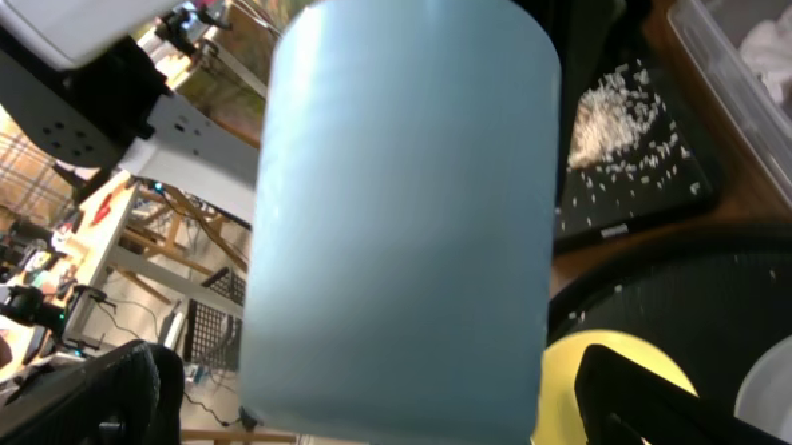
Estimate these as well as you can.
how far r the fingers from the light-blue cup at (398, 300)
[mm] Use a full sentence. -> The gap from the gripper tips to the light-blue cup at (398, 300) is around 33 mm.
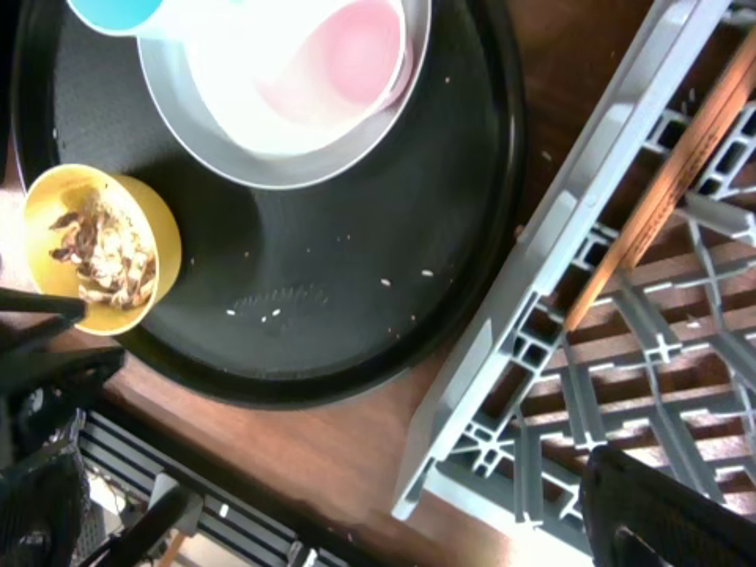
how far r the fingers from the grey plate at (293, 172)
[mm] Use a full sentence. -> The gap from the gripper tips to the grey plate at (293, 172) is around 254 mm.
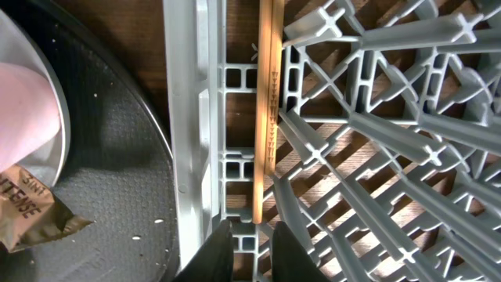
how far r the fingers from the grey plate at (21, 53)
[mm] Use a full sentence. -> The gap from the gripper tips to the grey plate at (21, 53) is around 198 mm.
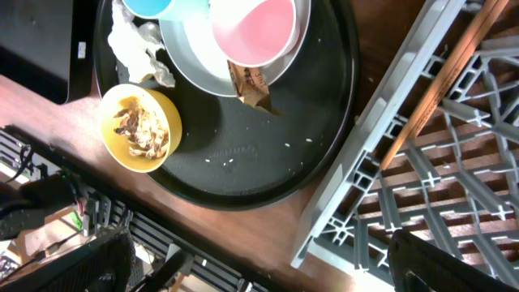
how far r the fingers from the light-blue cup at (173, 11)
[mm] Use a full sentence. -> The gap from the gripper tips to the light-blue cup at (173, 11) is around 244 mm.
